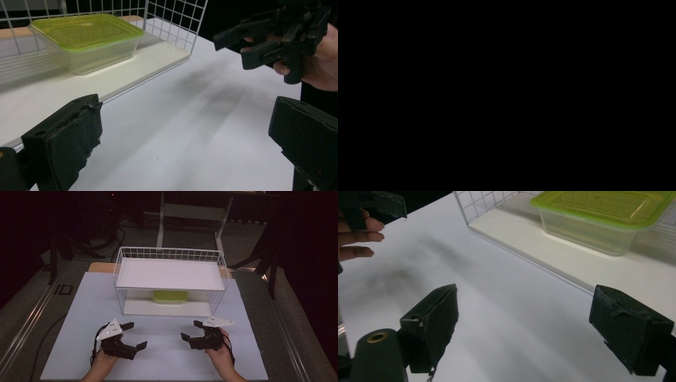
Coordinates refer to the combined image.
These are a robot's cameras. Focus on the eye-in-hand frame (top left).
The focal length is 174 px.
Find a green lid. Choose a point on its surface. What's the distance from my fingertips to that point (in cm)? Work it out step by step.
Where the fingertips would meet: pixel (183, 107), depth ≈ 11.4 cm
Green lid: pixel (85, 30), depth ≈ 32.0 cm
Ahead = object depth - fingertip depth = 32.0 - 11.4 = 20.6 cm
Right of the fingertips ≈ -16.5 cm
Down from the fingertips ≈ -12.9 cm
Straight-line distance = sqrt(ahead^2 + right^2 + down^2) = sqrt(20.6^2 + (-16.5)^2 + (-12.9)^2) = 29.4 cm
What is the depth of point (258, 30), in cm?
25.8
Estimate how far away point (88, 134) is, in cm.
7.6
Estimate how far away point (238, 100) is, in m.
0.325
